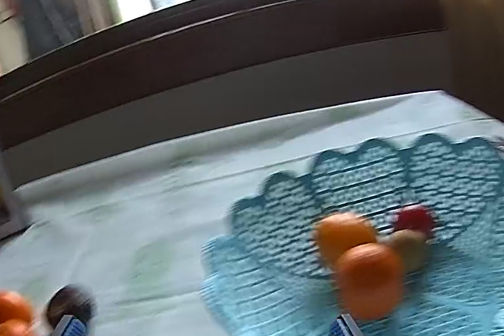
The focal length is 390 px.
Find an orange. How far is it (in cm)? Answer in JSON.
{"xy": [337, 232], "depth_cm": 22.1}
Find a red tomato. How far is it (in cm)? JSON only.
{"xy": [412, 217], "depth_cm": 22.3}
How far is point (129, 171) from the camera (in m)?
0.527
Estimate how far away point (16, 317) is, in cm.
27.1
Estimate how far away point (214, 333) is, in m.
0.231
